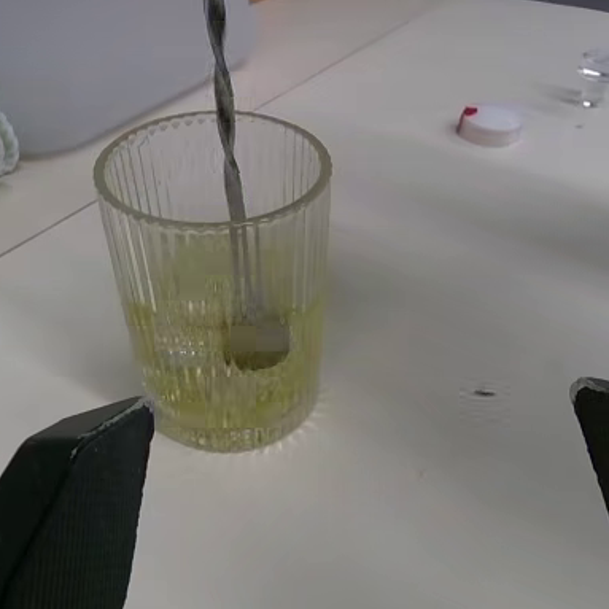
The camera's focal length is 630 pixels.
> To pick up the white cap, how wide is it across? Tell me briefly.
Somewhere near 3.8 centimetres.
